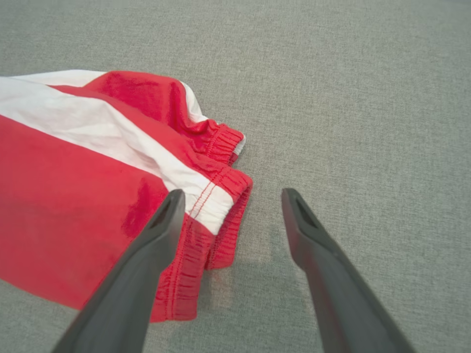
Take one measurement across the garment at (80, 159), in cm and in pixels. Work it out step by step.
Actual size ≈ 18.1 cm
Endpoints: (77, 308), (82, 70)
Apparent size = √((82 − 77)² + (308 − 70)²) = 238 px
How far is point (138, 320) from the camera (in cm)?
6.6
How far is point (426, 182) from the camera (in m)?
0.18
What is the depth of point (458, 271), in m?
0.17
